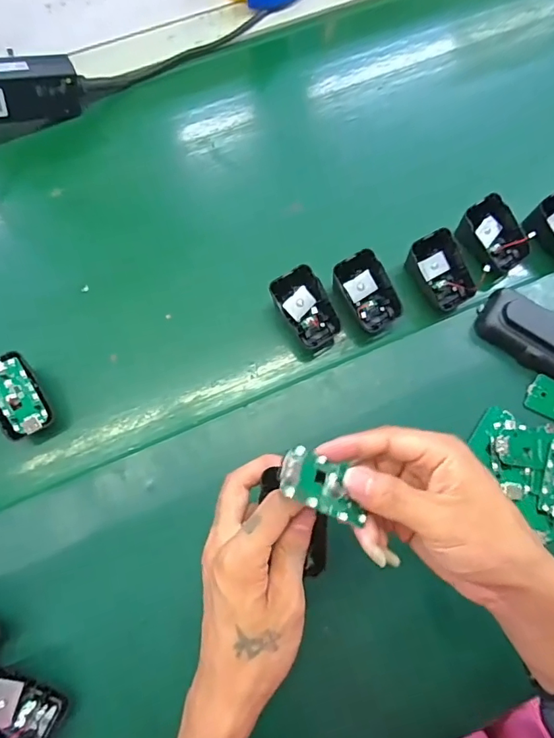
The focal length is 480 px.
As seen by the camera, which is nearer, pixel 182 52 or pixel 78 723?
pixel 78 723

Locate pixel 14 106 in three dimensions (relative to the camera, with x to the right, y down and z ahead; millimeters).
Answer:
(-263, -264, 477)

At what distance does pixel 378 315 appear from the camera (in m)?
0.444

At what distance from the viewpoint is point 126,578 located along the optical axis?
0.385 meters

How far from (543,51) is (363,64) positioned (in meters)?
0.220

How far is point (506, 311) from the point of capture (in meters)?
0.419

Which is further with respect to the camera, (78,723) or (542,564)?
(78,723)

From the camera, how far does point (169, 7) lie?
567 mm

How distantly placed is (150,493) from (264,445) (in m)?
0.102

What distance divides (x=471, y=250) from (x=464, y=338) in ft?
0.290

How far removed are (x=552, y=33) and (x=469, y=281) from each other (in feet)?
1.205

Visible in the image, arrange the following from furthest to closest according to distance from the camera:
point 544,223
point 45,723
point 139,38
point 139,38 > point 544,223 > point 45,723

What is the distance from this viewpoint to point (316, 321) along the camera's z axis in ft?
1.422

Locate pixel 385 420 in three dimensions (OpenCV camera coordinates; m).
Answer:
(0.096, 0.046, 0.420)

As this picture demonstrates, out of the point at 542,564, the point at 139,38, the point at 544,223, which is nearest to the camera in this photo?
the point at 542,564

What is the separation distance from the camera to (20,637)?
14.04 inches

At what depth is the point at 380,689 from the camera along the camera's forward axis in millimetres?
368

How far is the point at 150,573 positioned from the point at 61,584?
0.068 meters

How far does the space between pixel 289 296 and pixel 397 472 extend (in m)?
0.195

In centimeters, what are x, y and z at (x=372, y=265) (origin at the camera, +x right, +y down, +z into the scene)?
(8.7, -9.3, 42.9)

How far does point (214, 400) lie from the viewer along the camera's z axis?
1.400ft

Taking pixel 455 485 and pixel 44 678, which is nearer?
pixel 455 485

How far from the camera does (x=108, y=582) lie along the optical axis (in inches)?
15.02
